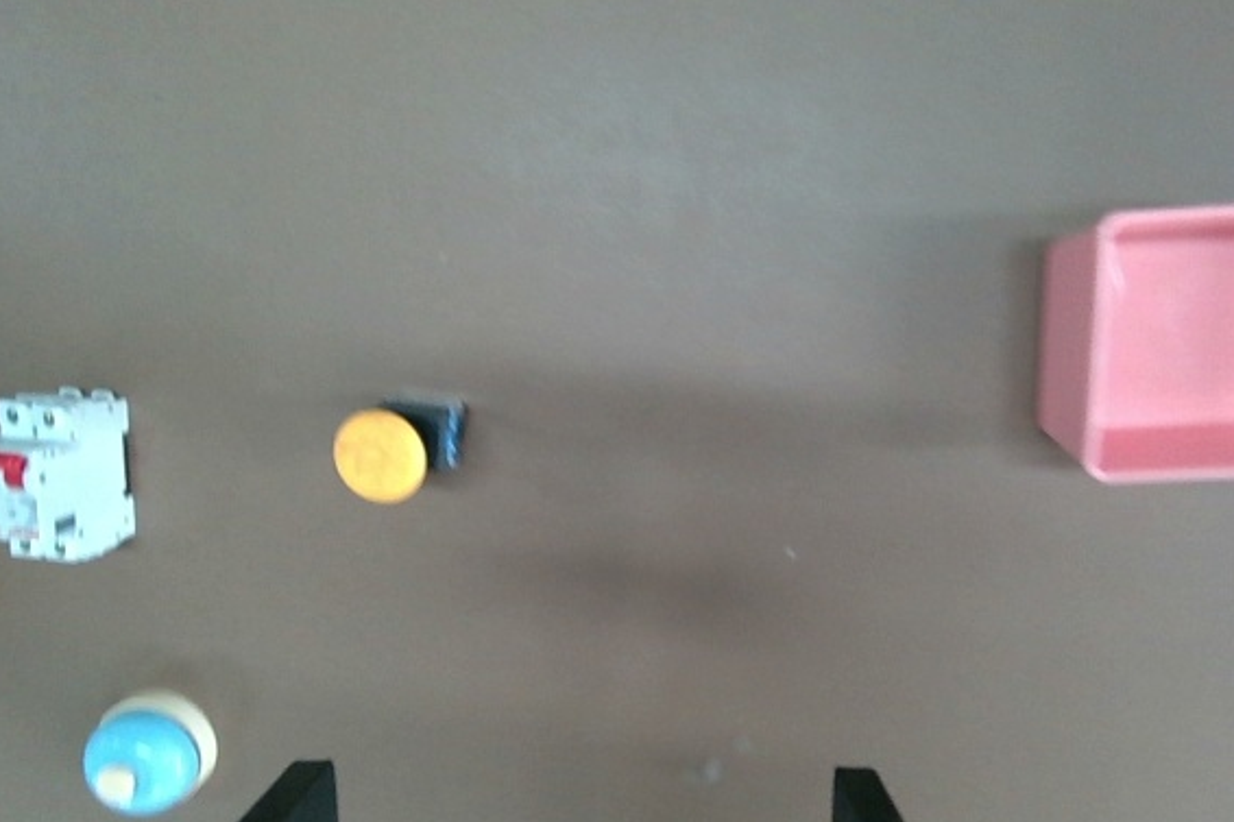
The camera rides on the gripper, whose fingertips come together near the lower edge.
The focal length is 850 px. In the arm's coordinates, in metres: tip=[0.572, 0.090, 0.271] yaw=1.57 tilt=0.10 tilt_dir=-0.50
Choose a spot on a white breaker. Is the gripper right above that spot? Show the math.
White breaker: pixel (44, 487)
Going straight down, the gripper lands at: (648, 486)
Error right in the image ≈ -0.275 m
Error up in the image ≈ 0.015 m
Image right, in the arm's axes = (cos(yaw), sin(yaw)) = (cos(1.57), sin(1.57)) = (0.001, 1.000)
Image up, in the arm's axes = (-sin(yaw), cos(yaw)) = (-1.000, 0.001)
Move = error right × image right + error up × image up = -0.275 × (0.001, 1.000) + 0.015 × (-1.000, 0.001) = (-0.015, -0.275) m
Goal = tip + move = (0.572, 0.090) + (-0.015, -0.275) = (0.557, -0.185) m
Distance to move = √((-0.015)² + (-0.275)²) = 0.275 m
Lined up (within 0.02 m)? 0.275 ≥ 0.02, so no
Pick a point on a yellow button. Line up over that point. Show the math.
Yellow button: pixel (378, 450)
Going straight down, the gripper lands at: (648, 486)
Error right in the image ≈ -0.109 m
Error up in the image ≈ 0.034 m
Image right, in the arm's axes = (cos(yaw), sin(yaw)) = (cos(1.57), sin(1.57)) = (0.001, 1.000)
Image up, in the arm's axes = (-sin(yaw), cos(yaw)) = (-1.000, 0.001)
Move = error right × image right + error up × image up = -0.109 × (0.001, 1.000) + 0.034 × (-1.000, 0.001) = (-0.034, -0.109) m
Goal = tip + move = (0.572, 0.090) + (-0.034, -0.109) = (0.538, -0.019) m
Distance to move = √((-0.034)² + (-0.109)²) = 0.114 m
Lined up before moving (within 0.02 m)? 0.114 ≥ 0.02, so no
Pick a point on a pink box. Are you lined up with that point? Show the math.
Pink box: pixel (1189, 319)
Going straight down, the gripper lands at: (648, 486)
Error right in the image ≈ 0.263 m
Error up in the image ≈ 0.081 m
Image right, in the arm's axes = (cos(yaw), sin(yaw)) = (cos(1.57), sin(1.57)) = (0.001, 1.000)
Image up, in the arm's axes = (-sin(yaw), cos(yaw)) = (-1.000, 0.001)
Move = error right × image right + error up × image up = 0.263 × (0.001, 1.000) + 0.081 × (-1.000, 0.001) = (-0.081, 0.263) m
Goal = tip + move = (0.572, 0.090) + (-0.081, 0.263) = (0.491, 0.353) m
Distance to move = √((-0.081)² + 0.263²) = 0.275 m
Lined up (within 0.02 m)? 0.275 ≥ 0.02, so no
